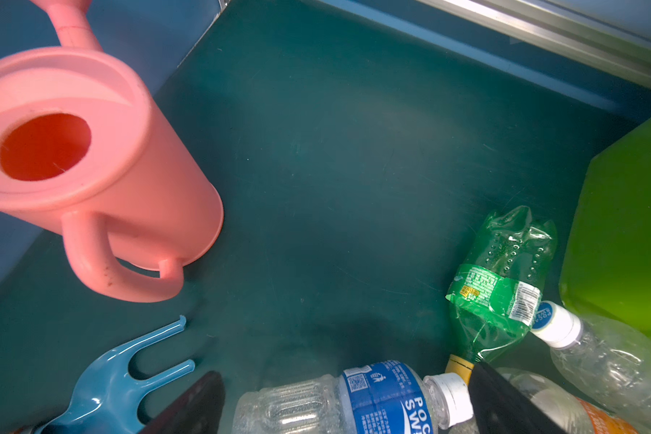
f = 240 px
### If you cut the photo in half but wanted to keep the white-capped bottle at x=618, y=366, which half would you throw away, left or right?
left

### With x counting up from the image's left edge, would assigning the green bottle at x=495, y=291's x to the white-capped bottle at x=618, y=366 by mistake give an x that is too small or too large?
too small

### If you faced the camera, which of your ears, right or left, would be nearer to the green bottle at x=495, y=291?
left

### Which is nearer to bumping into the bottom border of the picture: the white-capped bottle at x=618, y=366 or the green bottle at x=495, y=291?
the white-capped bottle

